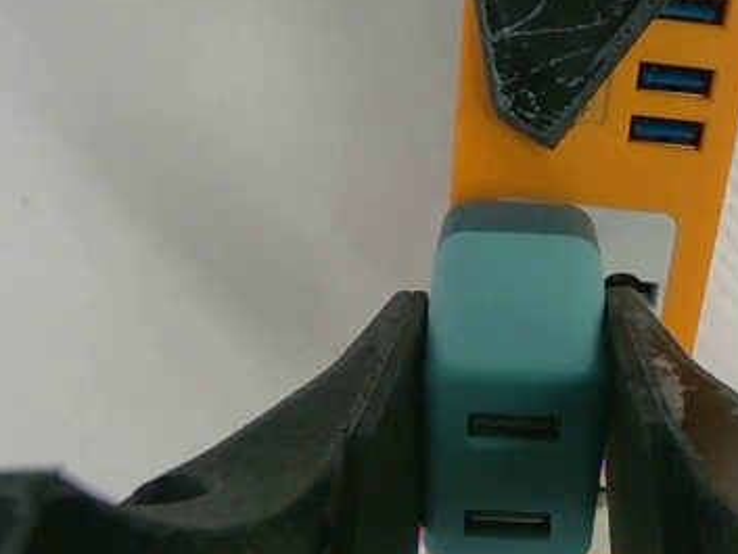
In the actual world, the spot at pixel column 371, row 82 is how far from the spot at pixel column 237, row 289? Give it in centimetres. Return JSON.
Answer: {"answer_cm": 7.9}
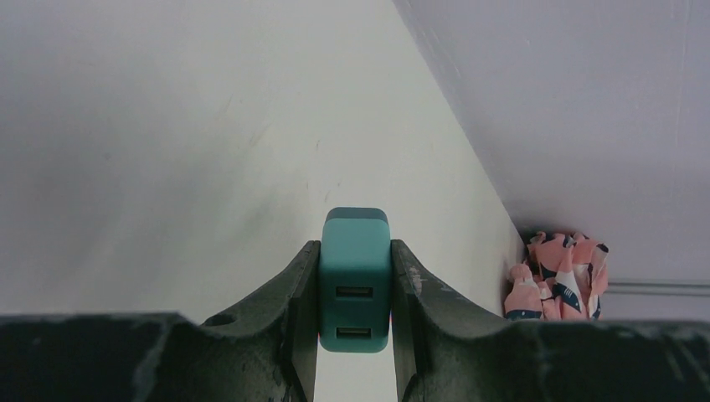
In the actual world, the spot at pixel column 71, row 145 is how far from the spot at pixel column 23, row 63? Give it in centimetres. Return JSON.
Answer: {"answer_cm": 3.0}
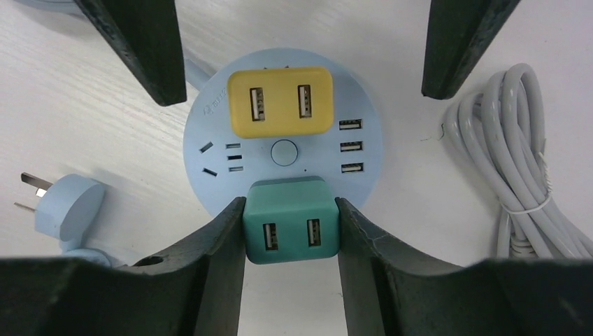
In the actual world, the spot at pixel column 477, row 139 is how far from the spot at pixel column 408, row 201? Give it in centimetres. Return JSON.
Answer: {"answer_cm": 5.7}
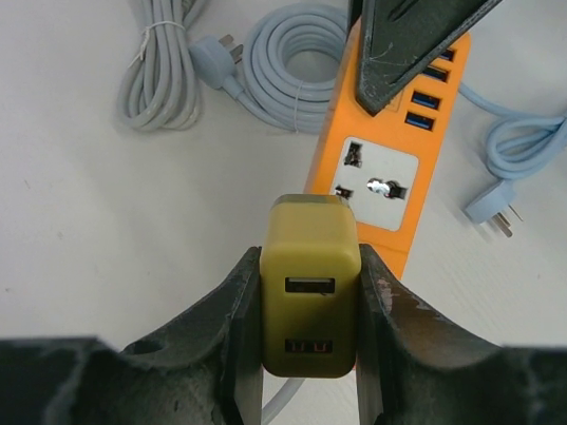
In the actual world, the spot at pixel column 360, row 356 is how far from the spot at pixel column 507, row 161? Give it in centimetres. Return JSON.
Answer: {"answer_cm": 29.3}
